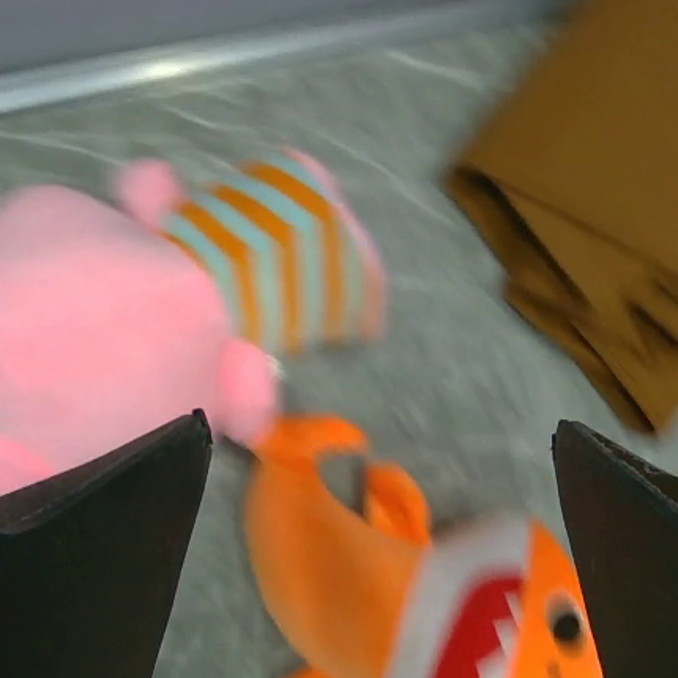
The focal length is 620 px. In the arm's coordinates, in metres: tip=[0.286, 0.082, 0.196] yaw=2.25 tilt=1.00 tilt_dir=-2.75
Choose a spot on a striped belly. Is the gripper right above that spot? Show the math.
Striped belly: at (292, 264)
Spot straight below the gripper: (264, 411)
Gap right in the image ~ 0.006 m
Gap up in the image ~ 0.065 m
Image right, in the arm's axes = (cos(yaw), sin(yaw)) = (cos(2.25), sin(2.25)) = (-0.628, 0.778)
Image up, in the arm's axes = (-sin(yaw), cos(yaw)) = (-0.778, -0.628)
Move = gap right * image right + gap up * image up = 0.006 * (-0.628, 0.778) + 0.065 * (-0.778, -0.628) = (-0.054, -0.036) m
New position = tip + move = (0.286, 0.082) + (-0.054, -0.036) = (0.232, 0.046) m
Distance to move = sqrt((-0.054)**2 + (-0.036)**2) = 0.065 m
Lined up (within 0.02 m)? 0.065 >= 0.02, so no
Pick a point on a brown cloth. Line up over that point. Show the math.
Brown cloth: at (639, 185)
Spot straight below the gripper: (264, 411)
Gap right in the image ~ 0.189 m
Gap up in the image ~ 0.123 m
Image right, in the arm's axes = (cos(yaw), sin(yaw)) = (cos(2.25), sin(2.25)) = (-0.628, 0.778)
Image up, in the arm's axes = (-sin(yaw), cos(yaw)) = (-0.778, -0.628)
Move = gap right * image right + gap up * image up = 0.189 * (-0.628, 0.778) + 0.123 * (-0.778, -0.628) = (-0.214, 0.070) m
New position = tip + move = (0.286, 0.082) + (-0.214, 0.070) = (0.072, 0.152) m
Distance to move = sqrt((-0.214)**2 + 0.070**2) = 0.225 m
Lined up already (within 0.02 m)? 0.225 >= 0.02, so no
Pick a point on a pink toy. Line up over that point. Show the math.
Pink toy: at (79, 327)
Spot straight below the gripper: (264, 411)
Gap right in the image ~ -0.075 m
Gap up in the image ~ 0.032 m
Image right, in the arm's axes = (cos(yaw), sin(yaw)) = (cos(2.25), sin(2.25)) = (-0.628, 0.778)
Image up, in the arm's axes = (-sin(yaw), cos(yaw)) = (-0.778, -0.628)
Move = gap right * image right + gap up * image up = -0.075 * (-0.628, 0.778) + 0.032 * (-0.778, -0.628) = (0.022, -0.078) m
New position = tip + move = (0.286, 0.082) + (0.022, -0.078) = (0.308, 0.004) m
Distance to move = sqrt(0.022**2 + (-0.078)**2) = 0.081 m
Lined up already (within 0.02 m)? 0.081 >= 0.02, so no
